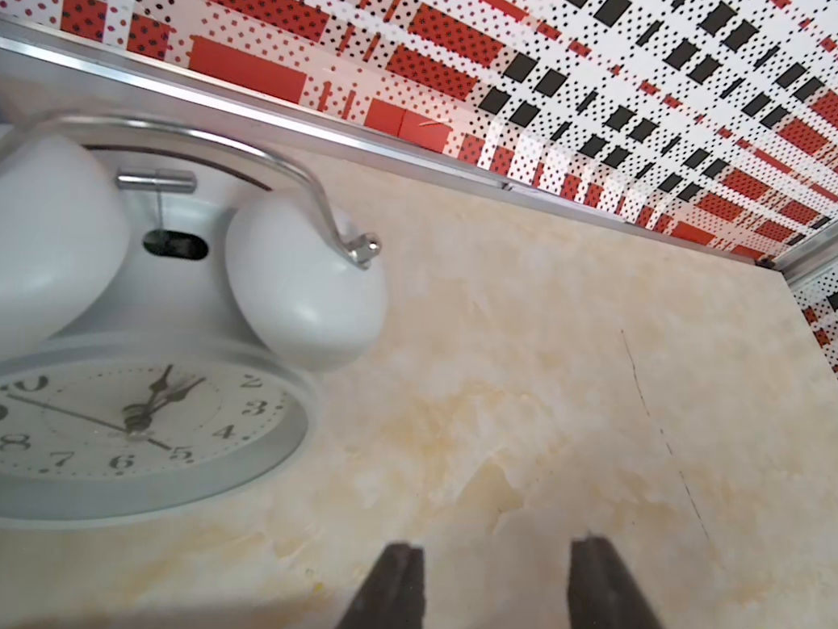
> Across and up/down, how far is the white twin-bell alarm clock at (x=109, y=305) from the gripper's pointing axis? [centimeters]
left: 8.5 and up: 2.6
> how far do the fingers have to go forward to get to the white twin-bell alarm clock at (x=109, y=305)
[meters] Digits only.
0.042
